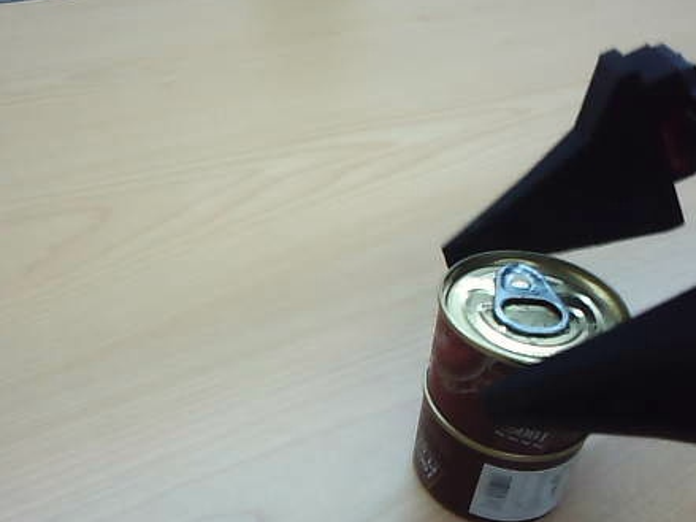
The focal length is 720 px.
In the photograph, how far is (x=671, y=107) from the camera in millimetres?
225

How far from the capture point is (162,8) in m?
0.671

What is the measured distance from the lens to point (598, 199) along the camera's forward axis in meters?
0.236

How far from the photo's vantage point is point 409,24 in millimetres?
667

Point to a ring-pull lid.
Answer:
(530,307)

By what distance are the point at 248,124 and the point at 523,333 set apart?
325 millimetres

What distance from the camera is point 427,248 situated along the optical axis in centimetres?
37.3

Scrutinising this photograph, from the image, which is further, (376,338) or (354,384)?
(376,338)

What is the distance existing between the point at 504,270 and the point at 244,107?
1.079ft

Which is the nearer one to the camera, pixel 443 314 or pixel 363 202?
pixel 443 314

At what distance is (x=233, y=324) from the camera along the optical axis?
0.315m

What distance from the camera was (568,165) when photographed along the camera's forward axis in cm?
23.3

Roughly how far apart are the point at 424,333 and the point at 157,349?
0.115 metres

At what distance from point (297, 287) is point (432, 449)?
126mm

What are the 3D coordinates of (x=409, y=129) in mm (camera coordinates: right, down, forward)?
(41, -88, 488)

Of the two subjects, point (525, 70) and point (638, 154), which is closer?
point (638, 154)

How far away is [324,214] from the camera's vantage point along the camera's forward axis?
39.5cm

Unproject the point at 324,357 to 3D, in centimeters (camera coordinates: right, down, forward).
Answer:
(-1.0, 4.1, 30.0)
